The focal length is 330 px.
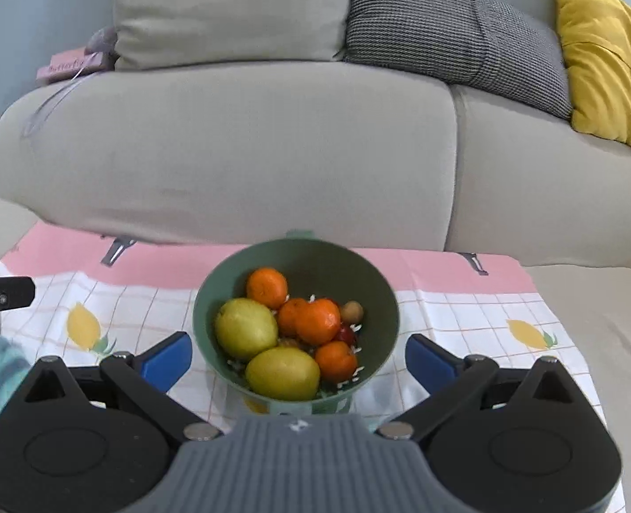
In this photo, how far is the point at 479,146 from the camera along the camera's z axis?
543 millimetres

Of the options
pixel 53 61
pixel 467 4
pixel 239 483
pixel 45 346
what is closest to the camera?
pixel 239 483

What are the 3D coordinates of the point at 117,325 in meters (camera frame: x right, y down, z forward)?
(-0.230, 0.081, 0.331)

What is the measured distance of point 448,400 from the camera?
6.8 cm

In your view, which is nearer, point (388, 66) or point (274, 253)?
point (274, 253)

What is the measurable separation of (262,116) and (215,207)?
6.55 inches

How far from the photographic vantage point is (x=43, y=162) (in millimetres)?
460

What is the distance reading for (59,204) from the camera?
1.603 feet

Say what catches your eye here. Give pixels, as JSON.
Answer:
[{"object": "green bowl", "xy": [383, 309]}]

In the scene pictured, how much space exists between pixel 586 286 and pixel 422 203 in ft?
1.476

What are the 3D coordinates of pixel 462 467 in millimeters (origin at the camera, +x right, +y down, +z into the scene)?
(26, 37, 45)

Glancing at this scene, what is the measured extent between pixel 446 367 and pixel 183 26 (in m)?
0.622

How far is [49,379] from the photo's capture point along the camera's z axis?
6.6cm

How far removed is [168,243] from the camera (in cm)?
52.5

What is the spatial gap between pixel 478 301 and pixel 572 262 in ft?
1.360

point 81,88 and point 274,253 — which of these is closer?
point 274,253

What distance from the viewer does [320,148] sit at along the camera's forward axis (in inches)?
20.22

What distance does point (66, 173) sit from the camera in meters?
0.473
